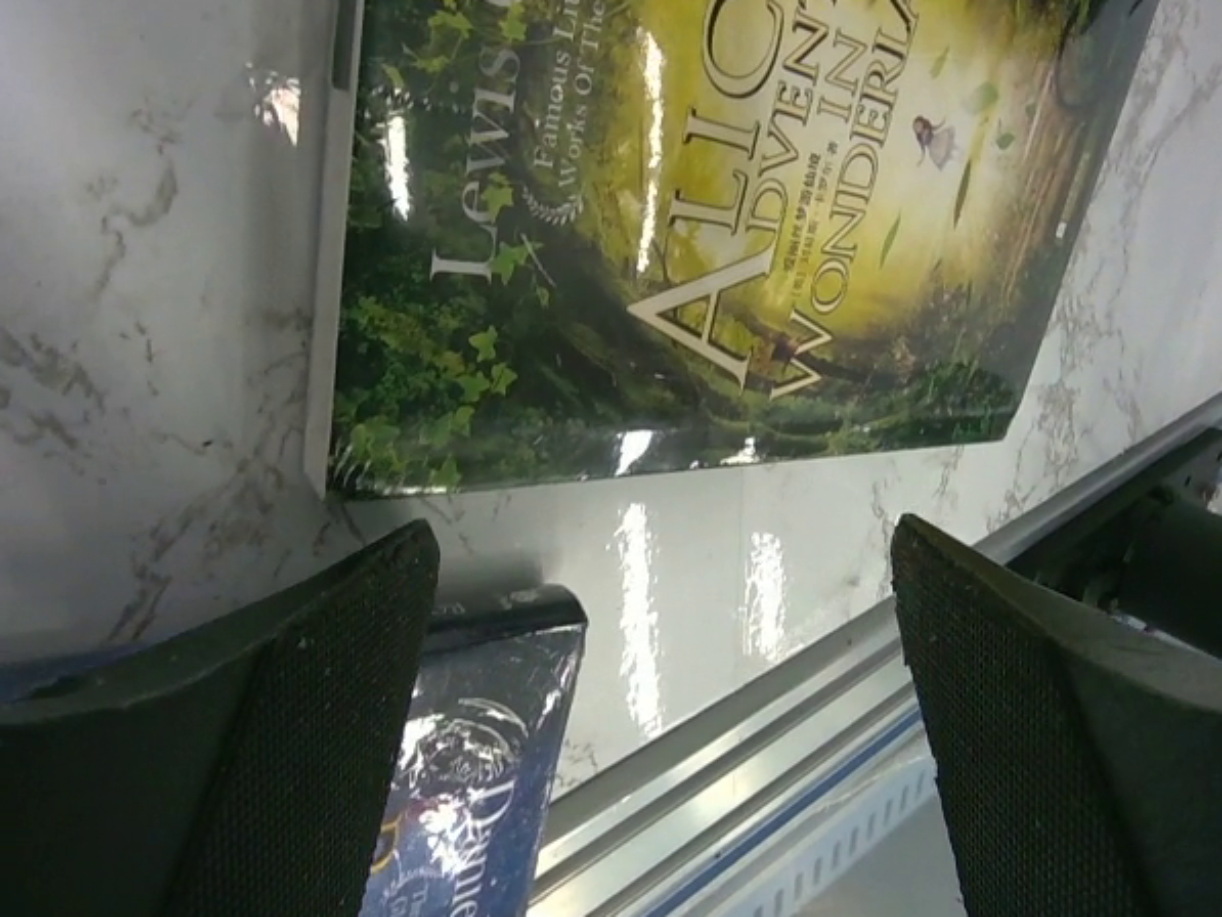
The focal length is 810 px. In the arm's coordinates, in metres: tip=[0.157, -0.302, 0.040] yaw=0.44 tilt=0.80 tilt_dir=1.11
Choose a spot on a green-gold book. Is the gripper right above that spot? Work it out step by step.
Green-gold book: at (688, 205)
Going straight down, the gripper lands at: (564, 478)
Gap right in the picture ~ 0.020 m
Gap up in the picture ~ 0.056 m
Picture right, in the arm's axes = (cos(yaw), sin(yaw)) = (cos(0.44), sin(0.44)) = (0.905, 0.426)
Picture up, in the arm's axes = (-sin(yaw), cos(yaw)) = (-0.426, 0.905)
Move = gap right * picture right + gap up * picture up = 0.020 * (0.905, 0.426) + 0.056 * (-0.426, 0.905) = (-0.006, 0.059) m
Goal = tip + move = (0.157, -0.302) + (-0.006, 0.059) = (0.151, -0.243) m
Distance to move = sqrt((-0.006)**2 + 0.059**2) = 0.059 m
Lined up (within 0.02 m)? 0.059 >= 0.02, so no
